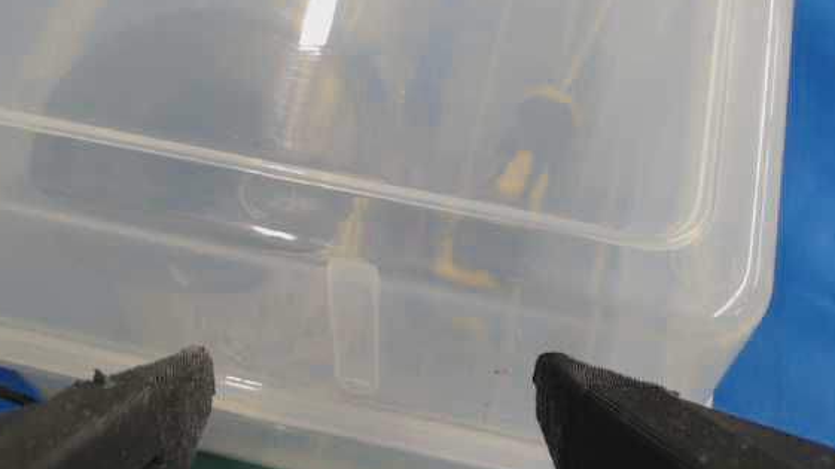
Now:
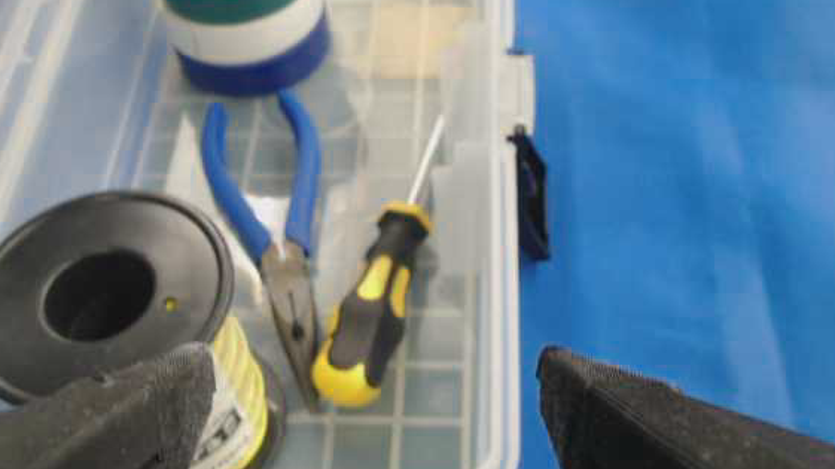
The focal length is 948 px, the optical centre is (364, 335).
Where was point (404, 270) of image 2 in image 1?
[546, 170]
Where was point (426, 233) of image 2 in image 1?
[576, 129]
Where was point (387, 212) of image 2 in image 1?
[534, 98]
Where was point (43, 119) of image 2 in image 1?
out of view
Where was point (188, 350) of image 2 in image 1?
moved
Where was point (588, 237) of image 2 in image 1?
hidden
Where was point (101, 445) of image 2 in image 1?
on the gripper
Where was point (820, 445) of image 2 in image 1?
on the gripper
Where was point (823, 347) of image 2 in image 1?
out of view
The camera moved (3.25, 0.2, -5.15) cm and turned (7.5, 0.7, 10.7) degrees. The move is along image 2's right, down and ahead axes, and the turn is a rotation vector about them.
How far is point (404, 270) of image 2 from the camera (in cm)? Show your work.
Match in image 1: (546, 170)
Lens distortion: small
Corrected for the turn = (546, 170) rotated by (-7.5, -0.7, -10.7) degrees = (510, 266)
Shift in x = 510 - 404 = 106 px
Pixels from centre = 510 - 364 = 146 px
Depth = (focal length * move right - pixels from centre * move ahead) / shift = (948 * 3.25 - 146 * (-5.15)) / 106 = (3081 - (-751.9)) / 106 = 3832.9 / 106 = 36.2 cm
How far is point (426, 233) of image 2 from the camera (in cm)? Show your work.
Match in image 1: (576, 129)
Lens distortion: small
Corrected for the turn = (576, 129) rotated by (-7.5, -0.7, -10.7) degrees = (530, 222)
Shift in x = 530 - 426 = 104 px
Pixels from centre = 530 - 364 = 166 px
Depth = (focal length * move right - pixels from centre * move ahead) / shift = (948 * 3.25 - 166 * (-5.15)) / 104 = (3081 - (-854.9)) / 104 = 3935.9 / 104 = 37.8 cm
